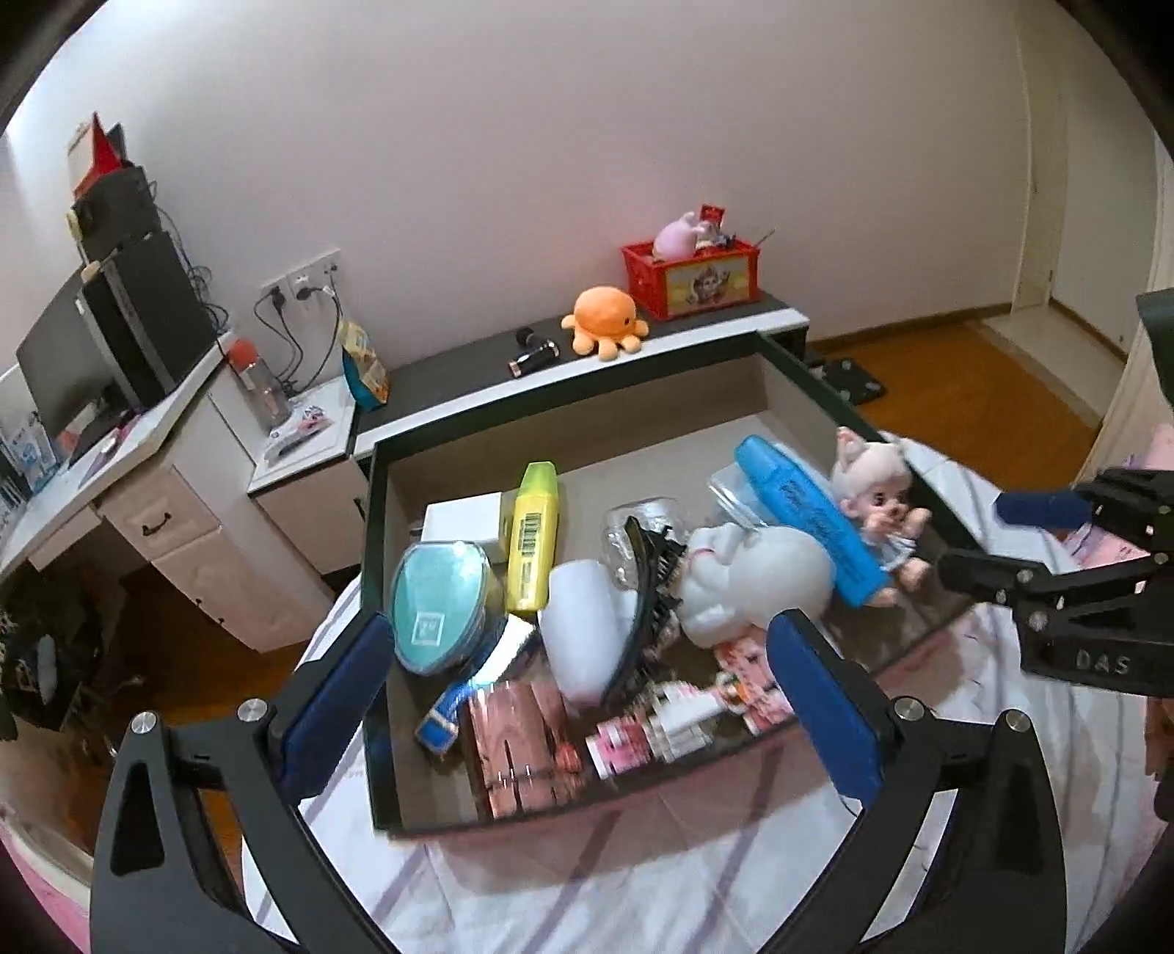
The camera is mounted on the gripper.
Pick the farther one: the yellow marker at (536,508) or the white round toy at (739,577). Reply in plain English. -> Of the two, the yellow marker at (536,508) and the white round toy at (739,577), the farther is the yellow marker.
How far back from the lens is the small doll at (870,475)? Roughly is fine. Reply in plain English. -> The scene depth at the small doll at (870,475) is 7 in.
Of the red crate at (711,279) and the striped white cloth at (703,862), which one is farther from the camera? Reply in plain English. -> For the striped white cloth at (703,862) versus the red crate at (711,279), the deeper object is the red crate.
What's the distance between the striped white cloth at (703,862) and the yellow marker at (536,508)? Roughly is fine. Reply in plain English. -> The straight-line distance between the striped white cloth at (703,862) and the yellow marker at (536,508) is 8 in.
